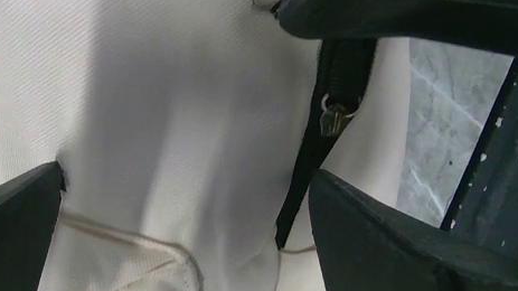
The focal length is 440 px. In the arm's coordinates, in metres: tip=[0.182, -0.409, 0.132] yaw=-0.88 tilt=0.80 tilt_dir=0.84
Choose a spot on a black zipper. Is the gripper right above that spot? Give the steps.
Black zipper: at (346, 59)
Where the gripper would land: (181, 175)
Gap right in the picture ≈ 0.053 m
Gap up in the picture ≈ 0.039 m
Picture right, in the arm's axes = (cos(yaw), sin(yaw)) = (cos(-0.88), sin(-0.88)) = (0.637, -0.771)
Picture up, in the arm's axes = (-sin(yaw), cos(yaw)) = (0.771, 0.637)
Move = gap right × picture right + gap up × picture up = 0.053 × (0.637, -0.771) + 0.039 × (0.771, 0.637) = (0.064, -0.016) m
Target = tip + move = (0.182, -0.409) + (0.064, -0.016) = (0.246, -0.425) m
Length of the move = √(0.064² + (-0.016)²) = 0.066 m
Lined up (within 0.02 m)? 0.066 ≥ 0.02, so no
